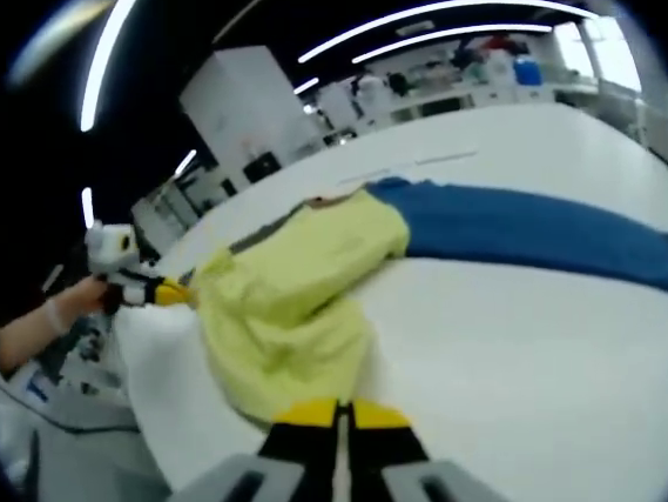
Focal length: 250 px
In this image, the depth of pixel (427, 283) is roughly 7.2 inches.
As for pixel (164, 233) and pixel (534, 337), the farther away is pixel (164, 233).
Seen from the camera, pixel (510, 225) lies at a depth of 7.3 inches.
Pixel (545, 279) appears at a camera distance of 5.0 inches.
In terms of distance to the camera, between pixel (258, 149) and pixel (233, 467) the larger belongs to pixel (258, 149).
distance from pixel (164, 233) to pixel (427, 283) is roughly 243.6 inches
